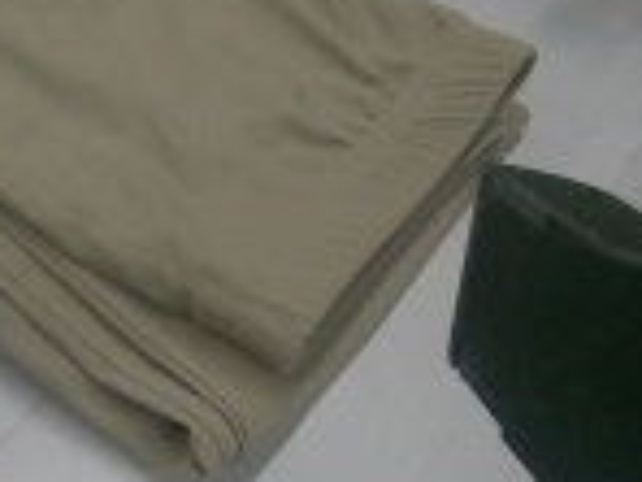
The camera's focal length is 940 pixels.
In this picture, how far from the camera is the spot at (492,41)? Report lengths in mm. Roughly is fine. It's roughly 313 millimetres from the lens.
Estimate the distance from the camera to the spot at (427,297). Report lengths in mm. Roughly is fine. Estimated at 298 millimetres.
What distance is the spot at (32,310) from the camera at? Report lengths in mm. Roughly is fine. I'd estimate 237 millimetres.
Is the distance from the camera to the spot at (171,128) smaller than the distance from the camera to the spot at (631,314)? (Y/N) N.
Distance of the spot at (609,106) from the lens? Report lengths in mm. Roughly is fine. Roughly 371 millimetres from the viewpoint.
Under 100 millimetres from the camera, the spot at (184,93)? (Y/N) N.
